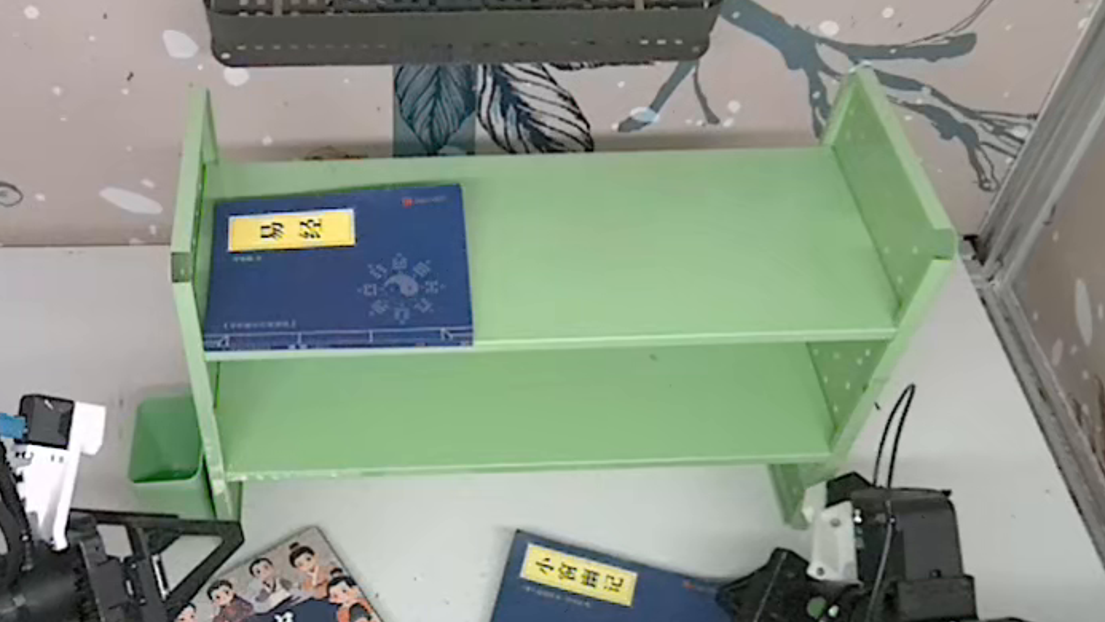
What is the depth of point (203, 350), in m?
0.787
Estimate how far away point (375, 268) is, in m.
0.822
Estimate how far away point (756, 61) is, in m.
1.107
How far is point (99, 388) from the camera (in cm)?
108.8
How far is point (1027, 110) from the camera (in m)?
1.143
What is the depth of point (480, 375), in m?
0.967
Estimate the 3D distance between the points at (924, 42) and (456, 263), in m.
0.574
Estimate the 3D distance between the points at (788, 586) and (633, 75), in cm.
51.8
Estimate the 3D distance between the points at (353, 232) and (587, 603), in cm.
36.0
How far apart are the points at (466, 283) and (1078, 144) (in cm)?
71.5
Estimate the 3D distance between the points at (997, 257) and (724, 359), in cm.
47.1
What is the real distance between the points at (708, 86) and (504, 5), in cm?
22.6
